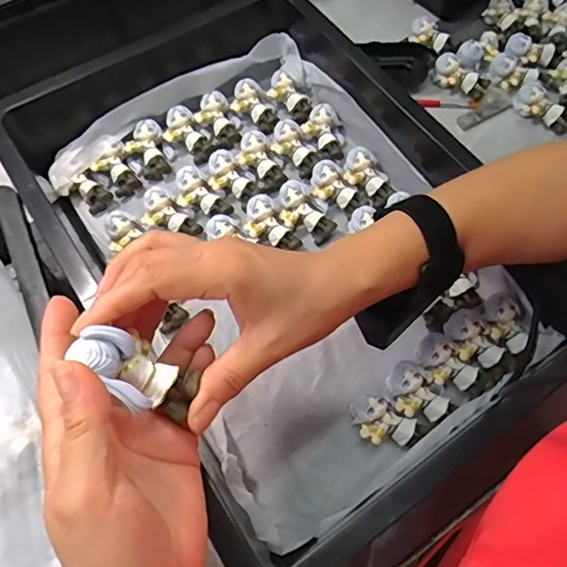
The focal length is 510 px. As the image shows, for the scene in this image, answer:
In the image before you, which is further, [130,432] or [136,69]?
[136,69]

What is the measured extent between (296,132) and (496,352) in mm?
277

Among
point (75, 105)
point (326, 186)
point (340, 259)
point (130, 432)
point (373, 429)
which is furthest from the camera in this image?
point (75, 105)

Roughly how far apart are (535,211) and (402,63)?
0.976 ft

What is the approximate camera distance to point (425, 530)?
0.37 m

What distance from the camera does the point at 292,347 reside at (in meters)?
0.27

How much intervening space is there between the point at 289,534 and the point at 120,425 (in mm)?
172

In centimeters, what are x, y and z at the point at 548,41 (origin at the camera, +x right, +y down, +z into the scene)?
(27.2, -24.9, 50.4)

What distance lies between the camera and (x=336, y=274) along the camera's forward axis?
28.7 centimetres

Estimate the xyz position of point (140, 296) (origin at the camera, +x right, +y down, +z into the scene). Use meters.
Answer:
(-0.067, 0.006, 0.245)

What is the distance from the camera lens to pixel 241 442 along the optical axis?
0.39m

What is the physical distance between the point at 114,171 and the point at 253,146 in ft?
0.43

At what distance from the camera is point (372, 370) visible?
1.345 feet

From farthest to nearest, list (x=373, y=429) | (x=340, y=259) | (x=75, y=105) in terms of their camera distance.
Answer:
1. (x=75, y=105)
2. (x=373, y=429)
3. (x=340, y=259)

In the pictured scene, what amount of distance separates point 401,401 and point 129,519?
234 mm

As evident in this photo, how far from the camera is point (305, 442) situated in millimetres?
389

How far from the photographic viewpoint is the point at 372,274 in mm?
291

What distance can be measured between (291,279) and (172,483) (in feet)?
0.38

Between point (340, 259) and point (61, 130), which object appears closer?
point (340, 259)

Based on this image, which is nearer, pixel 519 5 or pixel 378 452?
pixel 378 452

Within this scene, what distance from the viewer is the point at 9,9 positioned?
466 millimetres

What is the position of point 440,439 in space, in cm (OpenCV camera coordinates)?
(11.3, 11.3, 35.6)

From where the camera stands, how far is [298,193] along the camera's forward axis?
0.46 m
